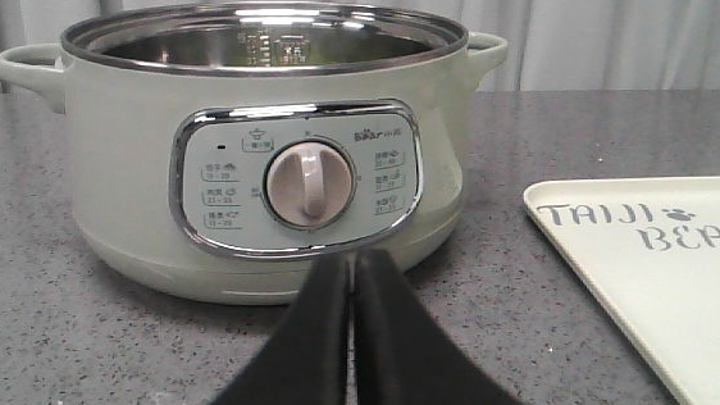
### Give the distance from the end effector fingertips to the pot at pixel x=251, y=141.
Roughly 6.6 inches.

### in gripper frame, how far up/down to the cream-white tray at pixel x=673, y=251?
5.6 inches down.

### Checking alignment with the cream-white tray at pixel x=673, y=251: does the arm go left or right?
Right.

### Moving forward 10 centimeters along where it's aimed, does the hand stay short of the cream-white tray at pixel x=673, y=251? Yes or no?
Yes.

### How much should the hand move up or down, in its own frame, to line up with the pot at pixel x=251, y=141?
1.3 inches down.

